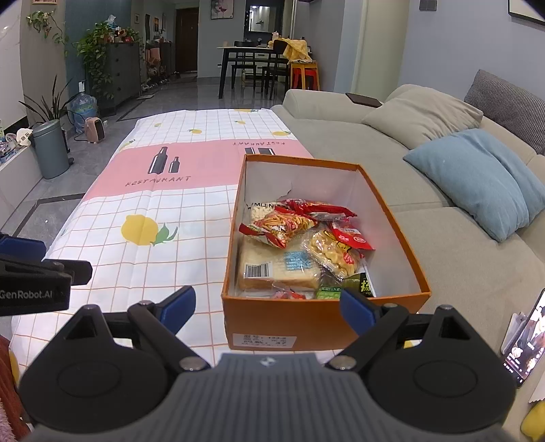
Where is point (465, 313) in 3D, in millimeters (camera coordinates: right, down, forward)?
(320, 140, 309)

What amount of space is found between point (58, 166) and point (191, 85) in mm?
3322

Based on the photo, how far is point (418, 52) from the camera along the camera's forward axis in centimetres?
114.0

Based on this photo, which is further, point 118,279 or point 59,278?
point 118,279

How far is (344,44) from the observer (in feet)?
6.62

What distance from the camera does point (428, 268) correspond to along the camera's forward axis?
0.40m

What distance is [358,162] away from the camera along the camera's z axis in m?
0.71

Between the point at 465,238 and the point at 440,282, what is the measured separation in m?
0.18

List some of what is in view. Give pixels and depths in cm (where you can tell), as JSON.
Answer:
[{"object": "small green packet", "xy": [329, 291], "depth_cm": 32.5}, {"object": "yellow cracker bag", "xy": [336, 253], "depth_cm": 33.6}, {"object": "bread pack", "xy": [273, 265], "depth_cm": 34.4}, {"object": "beige sofa", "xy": [443, 238], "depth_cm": 45.7}, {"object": "grey bin", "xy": [51, 150]}, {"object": "blue cushion", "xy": [477, 177], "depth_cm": 50.3}]

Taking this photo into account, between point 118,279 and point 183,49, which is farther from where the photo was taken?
point 183,49

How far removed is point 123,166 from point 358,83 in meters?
2.61

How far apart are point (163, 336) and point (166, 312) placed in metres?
0.03

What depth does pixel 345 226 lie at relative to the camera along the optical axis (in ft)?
1.37

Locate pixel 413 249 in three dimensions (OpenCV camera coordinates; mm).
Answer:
(276, 39, 438)

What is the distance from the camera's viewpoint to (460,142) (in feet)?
2.05

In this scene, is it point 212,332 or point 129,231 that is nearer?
point 212,332

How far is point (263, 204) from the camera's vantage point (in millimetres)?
461

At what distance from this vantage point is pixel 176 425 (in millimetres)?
35
